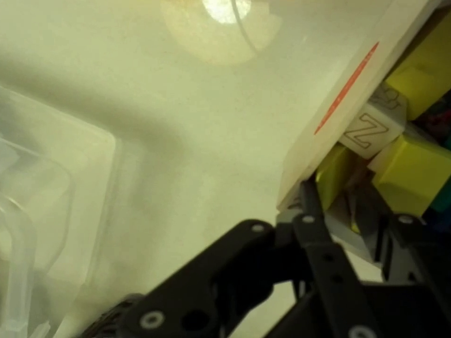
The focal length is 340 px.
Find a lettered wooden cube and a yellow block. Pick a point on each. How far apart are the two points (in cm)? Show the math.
Lettered wooden cube: at (377, 126), depth ≈ 17.0 cm
Yellow block: at (416, 169), depth ≈ 17.1 cm
Difference in the image plane ≈ 2.9 cm
Depth difference = 17.1 − 17.0 = 0.1 cm
Distance = √(difference in the image plane² + depth difference²) = √(2.9² + 0.1²) = 2.9 cm
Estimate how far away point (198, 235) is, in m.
0.264
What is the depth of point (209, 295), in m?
0.089
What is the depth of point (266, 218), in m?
0.252
